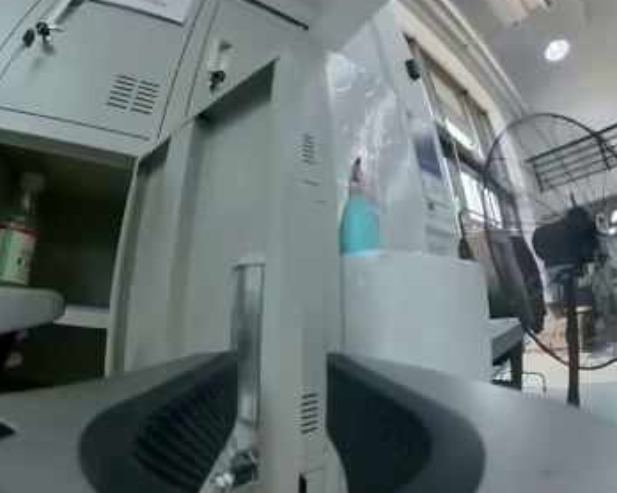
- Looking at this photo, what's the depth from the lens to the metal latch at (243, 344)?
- 13.8 cm.
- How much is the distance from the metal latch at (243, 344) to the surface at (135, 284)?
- 21.0 cm.
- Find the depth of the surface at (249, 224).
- 17.1 cm.
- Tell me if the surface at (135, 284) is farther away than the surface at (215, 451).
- Yep.
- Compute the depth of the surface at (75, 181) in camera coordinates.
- 35.8 cm.
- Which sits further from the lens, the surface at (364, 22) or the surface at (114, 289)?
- The surface at (364, 22).
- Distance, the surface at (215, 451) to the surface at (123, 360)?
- 24.6 cm.
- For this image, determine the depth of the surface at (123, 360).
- 25.4 cm.
